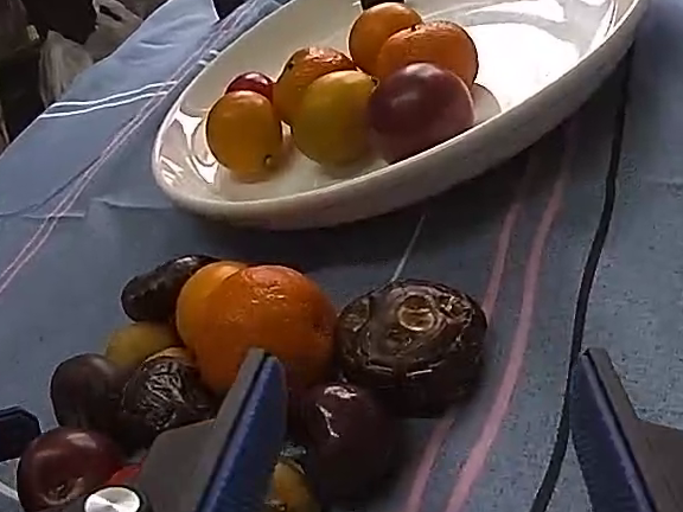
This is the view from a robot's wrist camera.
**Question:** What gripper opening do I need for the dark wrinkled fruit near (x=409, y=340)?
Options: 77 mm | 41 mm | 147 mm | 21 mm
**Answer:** 41 mm

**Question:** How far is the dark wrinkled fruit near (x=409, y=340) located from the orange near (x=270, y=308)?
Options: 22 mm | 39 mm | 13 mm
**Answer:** 39 mm

